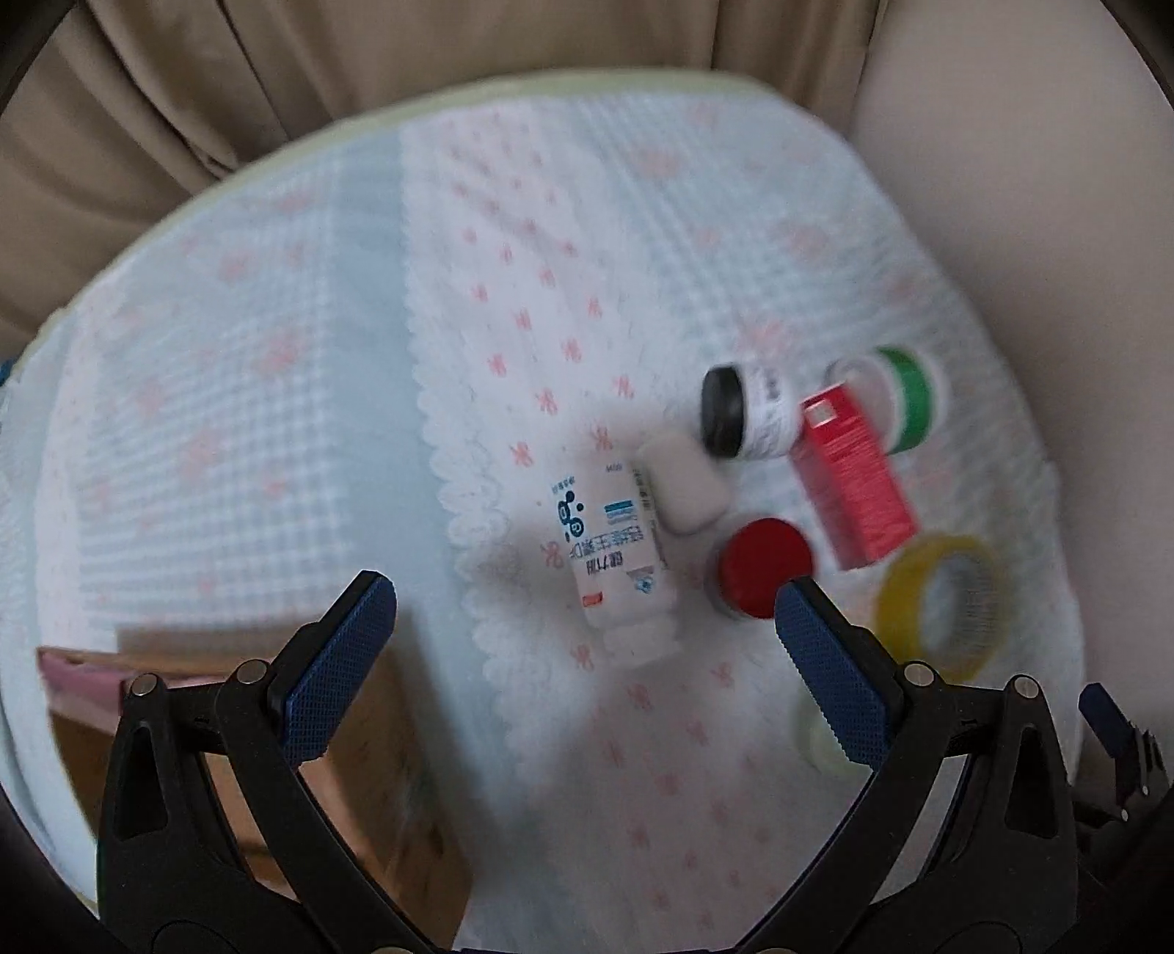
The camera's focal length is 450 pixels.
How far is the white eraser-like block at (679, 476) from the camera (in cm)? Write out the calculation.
Physical size ≈ 5.8 cm
Edges: (655, 432), (707, 526)
Apparent size = √((707 - 655)² + (526 - 432)²) = 107 px
Distance = focal length · physical size / apparent size = 450 · 5.8 / 107 = 24.4 cm
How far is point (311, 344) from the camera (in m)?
0.270
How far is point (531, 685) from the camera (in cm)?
20.7
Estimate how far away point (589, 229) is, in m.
0.308
